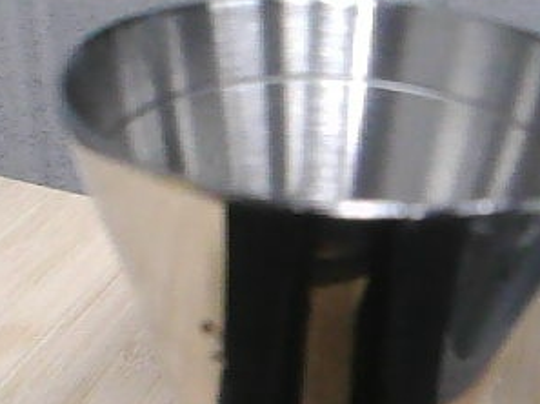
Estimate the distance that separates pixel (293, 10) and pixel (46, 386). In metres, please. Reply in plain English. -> About 0.148 m, straight-line.
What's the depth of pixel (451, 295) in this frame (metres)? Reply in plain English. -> Roughly 0.069 m from the viewpoint.
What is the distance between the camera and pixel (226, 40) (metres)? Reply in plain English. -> Roughly 0.121 m from the viewpoint.
